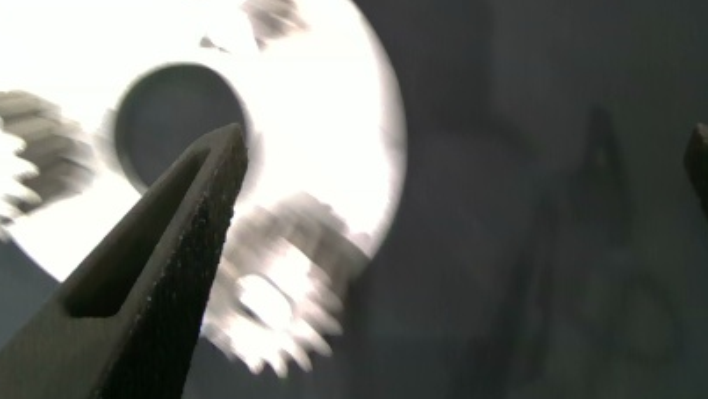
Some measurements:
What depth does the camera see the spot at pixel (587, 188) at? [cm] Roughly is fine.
19 cm
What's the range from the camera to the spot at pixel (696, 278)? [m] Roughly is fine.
0.19 m
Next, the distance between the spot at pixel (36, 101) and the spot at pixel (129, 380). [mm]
143 mm
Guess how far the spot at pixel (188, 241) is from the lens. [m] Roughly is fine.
0.10 m
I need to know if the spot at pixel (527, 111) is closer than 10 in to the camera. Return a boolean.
True
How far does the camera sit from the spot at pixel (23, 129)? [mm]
179 mm
